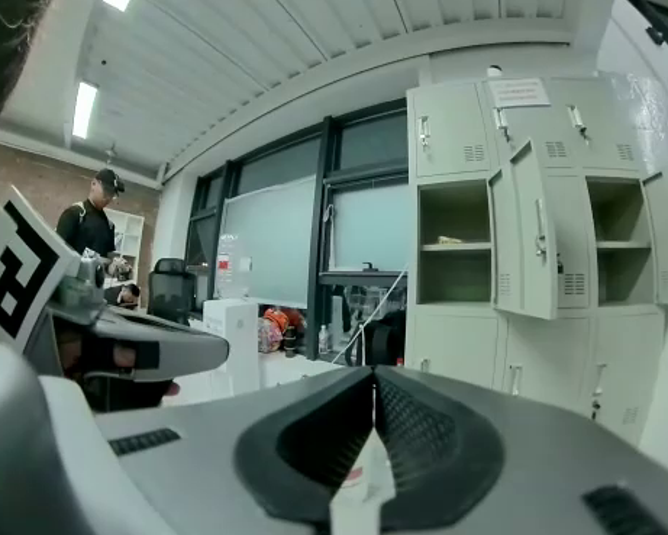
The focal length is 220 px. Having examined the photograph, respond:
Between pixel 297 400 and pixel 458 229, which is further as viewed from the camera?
pixel 458 229

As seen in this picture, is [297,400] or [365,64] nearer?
[297,400]

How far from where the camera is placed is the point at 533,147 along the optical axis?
1.064 feet

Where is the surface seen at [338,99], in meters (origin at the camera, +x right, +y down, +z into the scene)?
(-0.011, -1.483, 1.650)

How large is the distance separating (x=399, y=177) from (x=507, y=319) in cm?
131.3

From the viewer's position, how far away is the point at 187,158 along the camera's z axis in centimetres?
289.5

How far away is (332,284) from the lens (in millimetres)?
1723

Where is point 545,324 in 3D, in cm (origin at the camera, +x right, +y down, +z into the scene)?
(59.9, 17.4, 44.5)

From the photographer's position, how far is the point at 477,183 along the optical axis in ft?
1.966

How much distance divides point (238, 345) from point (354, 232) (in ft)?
3.869

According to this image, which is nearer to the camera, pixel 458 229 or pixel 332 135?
pixel 458 229

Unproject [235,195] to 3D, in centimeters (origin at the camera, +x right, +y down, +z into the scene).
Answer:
(-134.2, -95.2, 280.6)

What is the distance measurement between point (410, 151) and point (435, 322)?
2.047ft

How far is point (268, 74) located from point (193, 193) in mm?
2375

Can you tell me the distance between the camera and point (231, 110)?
86.78 inches

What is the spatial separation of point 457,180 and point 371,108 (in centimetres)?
158.1

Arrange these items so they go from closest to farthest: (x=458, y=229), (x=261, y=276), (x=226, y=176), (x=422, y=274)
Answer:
(x=422, y=274), (x=458, y=229), (x=261, y=276), (x=226, y=176)

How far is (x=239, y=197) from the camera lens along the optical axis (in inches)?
104.42

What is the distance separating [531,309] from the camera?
0.368 meters

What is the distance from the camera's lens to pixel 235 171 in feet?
9.298

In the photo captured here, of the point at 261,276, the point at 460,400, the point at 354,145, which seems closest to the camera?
the point at 460,400

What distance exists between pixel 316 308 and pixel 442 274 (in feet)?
3.454

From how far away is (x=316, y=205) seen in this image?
1804 mm
